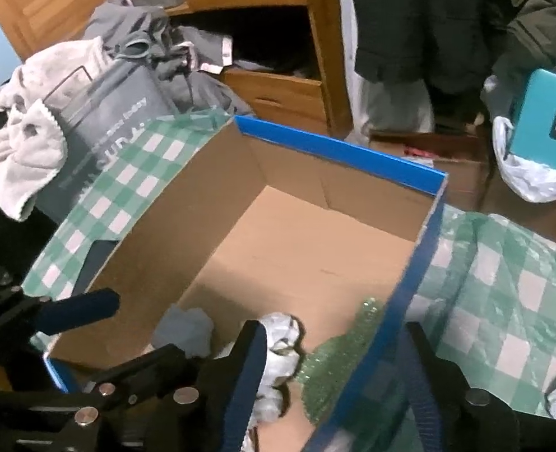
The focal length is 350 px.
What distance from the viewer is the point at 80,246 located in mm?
476

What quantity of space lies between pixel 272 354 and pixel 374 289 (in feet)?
0.384

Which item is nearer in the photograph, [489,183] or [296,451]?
[296,451]

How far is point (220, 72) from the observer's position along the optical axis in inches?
36.91

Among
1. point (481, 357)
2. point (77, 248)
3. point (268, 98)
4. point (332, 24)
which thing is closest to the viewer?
point (481, 357)

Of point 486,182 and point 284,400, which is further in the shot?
point 486,182

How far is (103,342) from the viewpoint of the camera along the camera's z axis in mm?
300

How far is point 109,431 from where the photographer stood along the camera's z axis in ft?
0.222

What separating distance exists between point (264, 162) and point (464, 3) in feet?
1.225

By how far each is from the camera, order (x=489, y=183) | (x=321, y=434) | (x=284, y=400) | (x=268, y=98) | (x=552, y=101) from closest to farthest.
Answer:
(x=321, y=434), (x=284, y=400), (x=552, y=101), (x=489, y=183), (x=268, y=98)

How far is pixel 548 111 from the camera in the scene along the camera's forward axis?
13.19 inches

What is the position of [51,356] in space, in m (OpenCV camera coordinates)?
(-0.212, 0.112, 0.250)

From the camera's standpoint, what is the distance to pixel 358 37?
508mm

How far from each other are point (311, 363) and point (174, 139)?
41.7 cm

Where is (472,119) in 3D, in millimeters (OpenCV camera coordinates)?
(467, -273, 726)

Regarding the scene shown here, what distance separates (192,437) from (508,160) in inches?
20.16

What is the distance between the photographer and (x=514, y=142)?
0.393 metres

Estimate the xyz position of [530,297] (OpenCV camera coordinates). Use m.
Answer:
(0.232, 0.065, 0.253)

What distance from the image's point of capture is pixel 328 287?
1.072ft

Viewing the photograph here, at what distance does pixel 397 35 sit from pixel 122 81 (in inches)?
18.79

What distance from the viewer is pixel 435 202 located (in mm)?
212

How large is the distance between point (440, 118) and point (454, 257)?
0.593 meters

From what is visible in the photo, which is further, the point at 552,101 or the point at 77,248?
the point at 77,248
